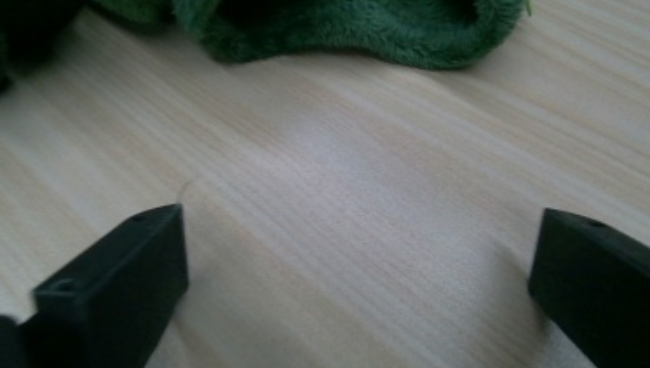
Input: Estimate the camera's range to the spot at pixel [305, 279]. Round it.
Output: About 10 centimetres from the camera.
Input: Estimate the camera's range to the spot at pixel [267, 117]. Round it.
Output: About 12 centimetres from the camera.
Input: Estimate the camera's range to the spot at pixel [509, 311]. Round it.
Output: About 10 centimetres from the camera.
